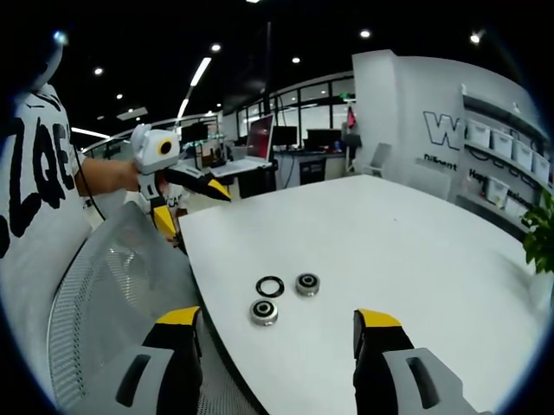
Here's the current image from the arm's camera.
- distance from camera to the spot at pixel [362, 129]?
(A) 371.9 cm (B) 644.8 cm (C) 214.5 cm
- (C)
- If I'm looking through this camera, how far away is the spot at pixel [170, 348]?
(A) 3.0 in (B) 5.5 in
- (A)
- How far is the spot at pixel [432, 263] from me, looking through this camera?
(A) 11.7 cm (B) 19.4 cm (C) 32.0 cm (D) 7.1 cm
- (C)
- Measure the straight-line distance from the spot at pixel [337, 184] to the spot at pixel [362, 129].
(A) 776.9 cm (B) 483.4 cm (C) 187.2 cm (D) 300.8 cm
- (C)
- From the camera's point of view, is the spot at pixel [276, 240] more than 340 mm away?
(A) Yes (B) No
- (A)
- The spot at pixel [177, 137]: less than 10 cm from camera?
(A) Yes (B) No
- (B)
